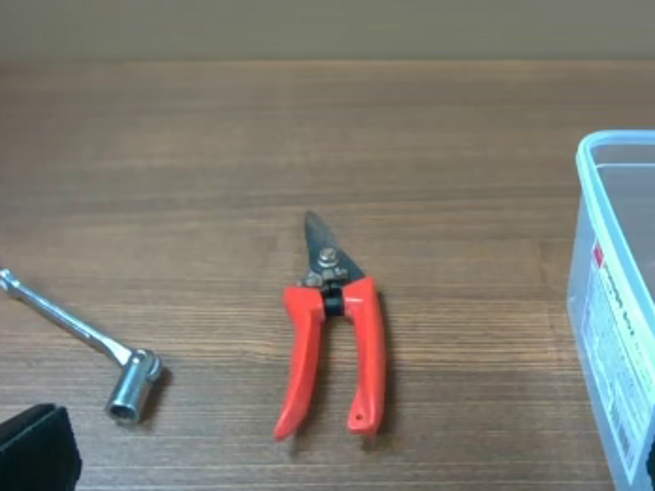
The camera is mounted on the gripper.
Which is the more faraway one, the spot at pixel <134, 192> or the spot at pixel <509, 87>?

The spot at pixel <509, 87>

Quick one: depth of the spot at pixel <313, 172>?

0.454 m

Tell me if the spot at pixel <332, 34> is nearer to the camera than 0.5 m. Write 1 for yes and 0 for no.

0

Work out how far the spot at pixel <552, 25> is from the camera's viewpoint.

0.571 m

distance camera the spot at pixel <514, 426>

0.277 m

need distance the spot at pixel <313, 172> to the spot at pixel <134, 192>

0.129 m

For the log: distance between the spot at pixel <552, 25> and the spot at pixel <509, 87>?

0.092 m

